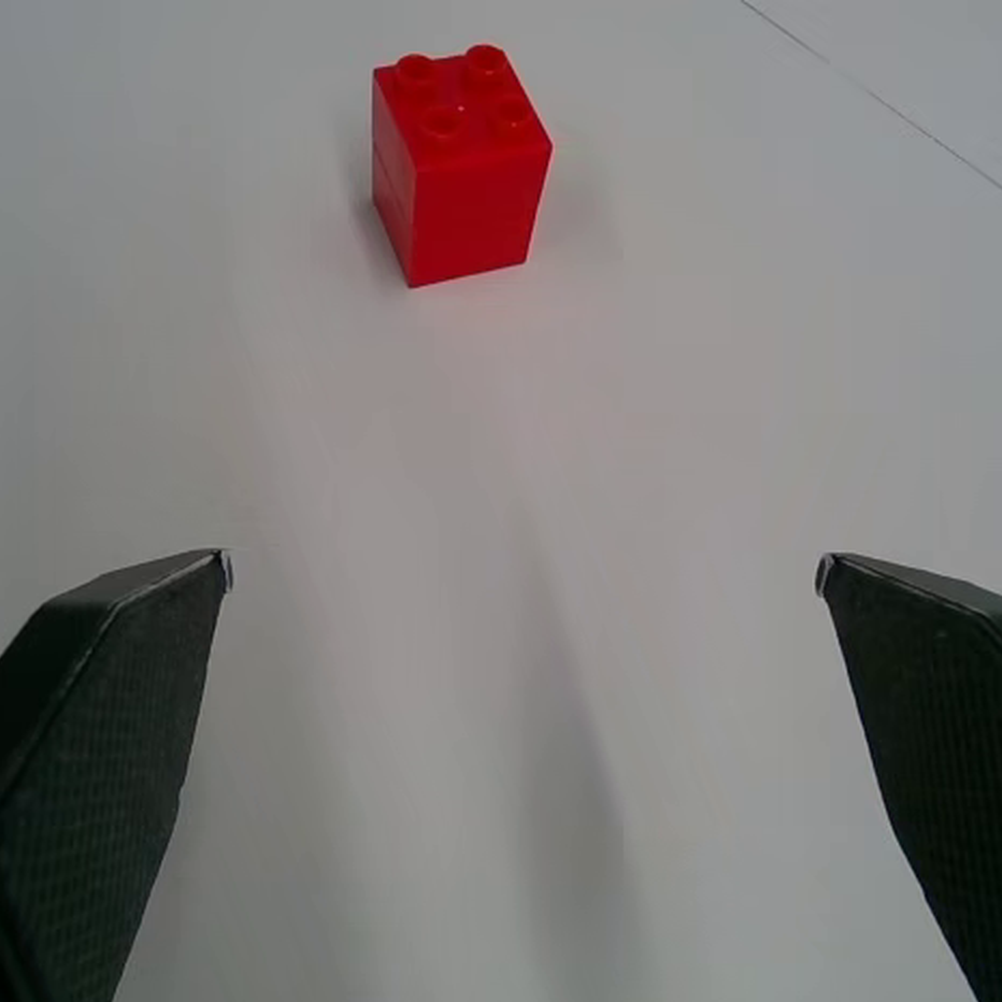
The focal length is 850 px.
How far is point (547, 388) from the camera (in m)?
0.191
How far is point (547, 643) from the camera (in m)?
0.162
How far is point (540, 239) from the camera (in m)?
0.210
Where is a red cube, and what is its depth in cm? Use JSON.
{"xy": [459, 140], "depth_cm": 17.3}
